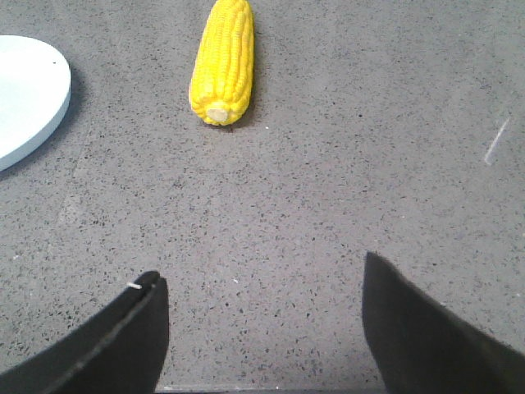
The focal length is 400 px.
Would the gripper have to move left or right to meet the corn at column 222, row 60?
(a) left (b) right
Answer: (a)
Left or right of the gripper: the plate at column 25, row 93?
(a) right (b) left
Answer: (b)
Would the hand remain short of the corn at column 222, row 60 following a 11 cm forward move along its axis?
(a) Yes (b) No
Answer: (a)
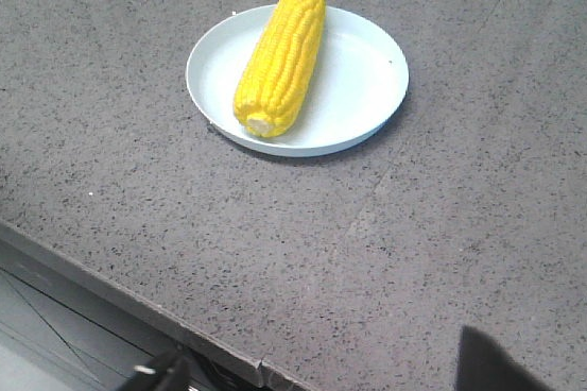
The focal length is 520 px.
Would the gripper have to move left or right to meet the corn at column 279, row 63?
(a) left (b) right
Answer: (a)
Left or right of the gripper: the plate at column 357, row 91?
(a) left (b) right
Answer: (b)
Would the hand remain short of the corn at column 279, row 63 following a 20 cm forward move along its axis?
(a) Yes (b) No
Answer: (a)
